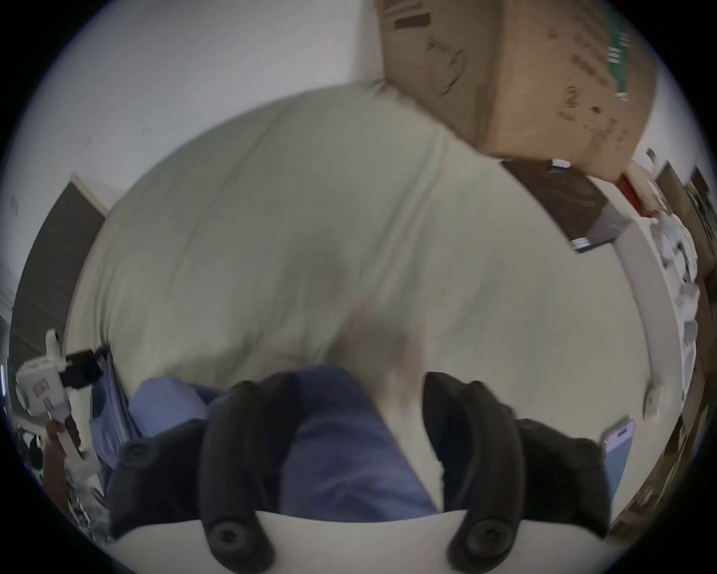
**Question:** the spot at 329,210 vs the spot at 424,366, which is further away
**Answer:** The spot at 329,210 lies farther out.

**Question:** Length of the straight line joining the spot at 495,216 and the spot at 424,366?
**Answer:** It's about 0.160 m.

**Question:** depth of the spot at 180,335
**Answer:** Estimated at 0.153 m.

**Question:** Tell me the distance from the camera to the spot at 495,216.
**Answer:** Roughly 0.174 m.

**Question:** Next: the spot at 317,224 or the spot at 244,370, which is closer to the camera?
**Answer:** The spot at 244,370.

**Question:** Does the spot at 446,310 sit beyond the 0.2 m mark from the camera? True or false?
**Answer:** false

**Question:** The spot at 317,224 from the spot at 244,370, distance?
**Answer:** I'd say 0.139 m.

